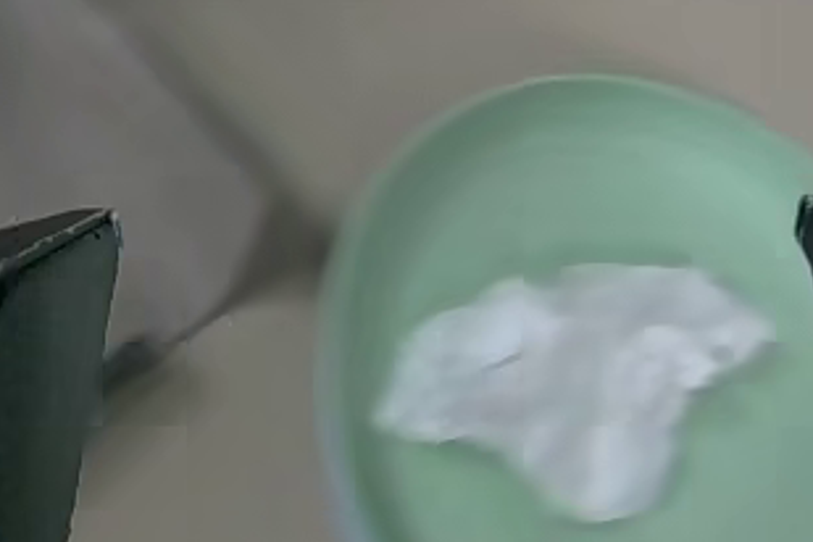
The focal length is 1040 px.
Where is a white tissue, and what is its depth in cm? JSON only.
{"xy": [569, 374], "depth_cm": 28.0}
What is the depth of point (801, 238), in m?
0.10
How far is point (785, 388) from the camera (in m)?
0.29
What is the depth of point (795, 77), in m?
0.37
